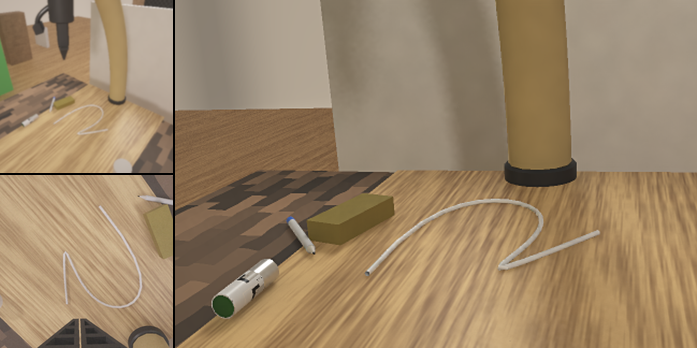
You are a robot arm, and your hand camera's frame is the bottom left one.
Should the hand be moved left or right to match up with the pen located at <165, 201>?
right

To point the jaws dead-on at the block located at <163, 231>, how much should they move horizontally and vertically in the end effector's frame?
0.165 meters right, 0.010 meters up

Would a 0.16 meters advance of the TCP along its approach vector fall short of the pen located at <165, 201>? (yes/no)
yes

